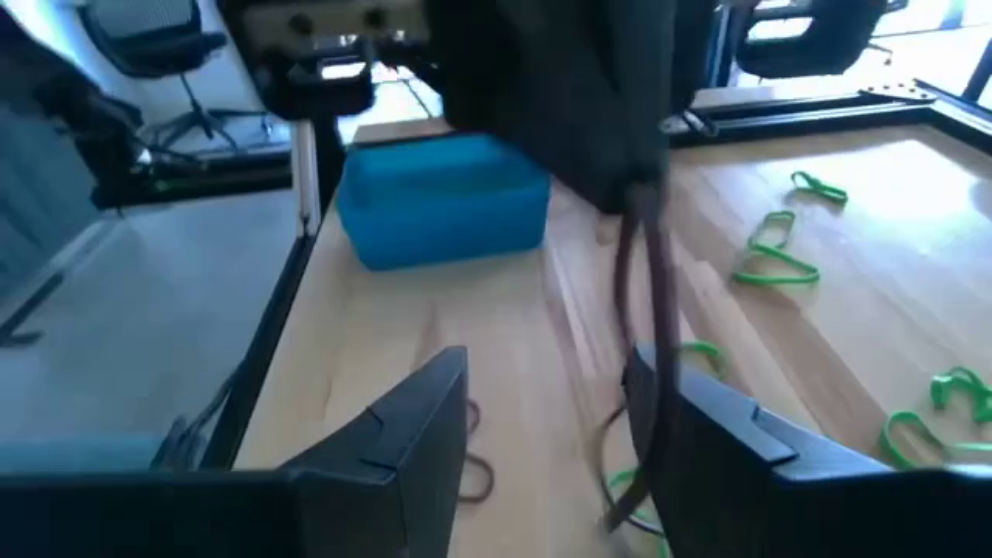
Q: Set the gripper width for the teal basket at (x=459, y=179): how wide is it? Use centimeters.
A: Maybe 17.6 centimeters.
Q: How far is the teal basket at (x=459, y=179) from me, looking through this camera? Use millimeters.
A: Maybe 528 millimeters.
